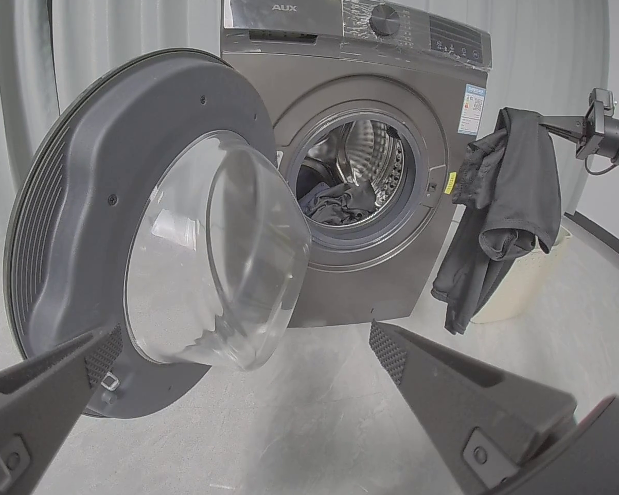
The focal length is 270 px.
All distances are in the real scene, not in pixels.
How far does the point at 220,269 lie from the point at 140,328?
92 mm

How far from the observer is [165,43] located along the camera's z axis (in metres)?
0.67

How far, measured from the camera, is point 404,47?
42.2 centimetres

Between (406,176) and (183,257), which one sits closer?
(183,257)

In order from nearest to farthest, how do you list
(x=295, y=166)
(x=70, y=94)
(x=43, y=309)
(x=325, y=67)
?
(x=43, y=309), (x=325, y=67), (x=295, y=166), (x=70, y=94)

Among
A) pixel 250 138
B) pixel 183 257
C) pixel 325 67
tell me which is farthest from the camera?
pixel 325 67

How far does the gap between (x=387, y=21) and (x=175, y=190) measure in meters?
0.48

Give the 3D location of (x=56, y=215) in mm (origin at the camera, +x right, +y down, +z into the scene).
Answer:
(-160, -13, 122)

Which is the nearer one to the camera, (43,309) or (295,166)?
(43,309)

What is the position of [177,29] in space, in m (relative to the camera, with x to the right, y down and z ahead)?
(-0.440, -0.776, 0.669)

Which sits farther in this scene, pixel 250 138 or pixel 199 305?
pixel 250 138

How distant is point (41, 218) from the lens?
0.11 metres

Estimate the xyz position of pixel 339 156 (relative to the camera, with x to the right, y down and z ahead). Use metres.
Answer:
(0.102, -0.284, 0.830)

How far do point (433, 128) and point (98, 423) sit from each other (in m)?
1.01

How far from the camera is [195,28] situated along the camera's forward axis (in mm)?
680

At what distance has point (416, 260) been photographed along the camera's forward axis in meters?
0.76

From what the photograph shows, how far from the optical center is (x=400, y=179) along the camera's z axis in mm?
677

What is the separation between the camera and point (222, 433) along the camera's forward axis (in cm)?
53.7

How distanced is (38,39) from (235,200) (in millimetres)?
1142

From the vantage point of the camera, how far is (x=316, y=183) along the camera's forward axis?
2.865ft

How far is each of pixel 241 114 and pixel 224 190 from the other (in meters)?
0.12

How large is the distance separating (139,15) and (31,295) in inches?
41.82

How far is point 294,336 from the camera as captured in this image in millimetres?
805
